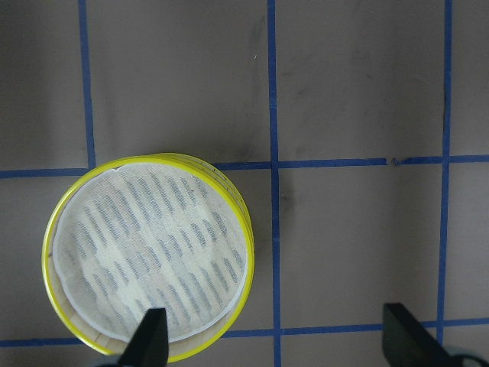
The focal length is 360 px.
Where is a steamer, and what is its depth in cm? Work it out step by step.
Pixel: (150, 256)
Edge pixels: (42, 243), (253, 266)
Size in the image = √((253 - 42)² + (266 - 243)²) = 212 px
Actual size ≈ 22.6 cm
Depth = focal length · actual size / size in the image = 360 · 22.6 / 212 = 38.4 cm
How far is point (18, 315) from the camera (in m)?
0.494
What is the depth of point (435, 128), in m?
0.484
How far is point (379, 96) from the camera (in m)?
0.477
